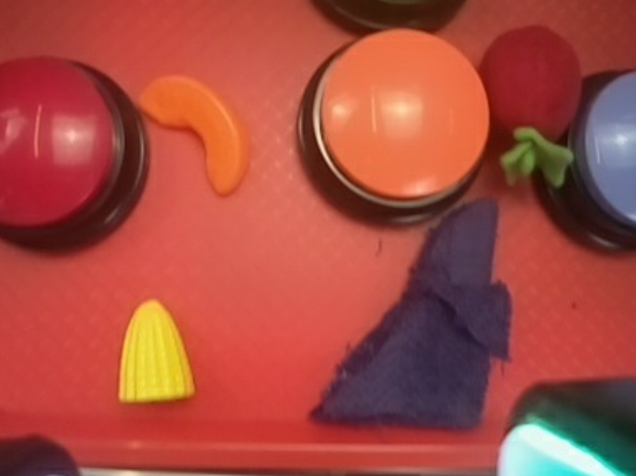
Width-wise, the orange-topped button @ 402,100 comes in at 3 in.
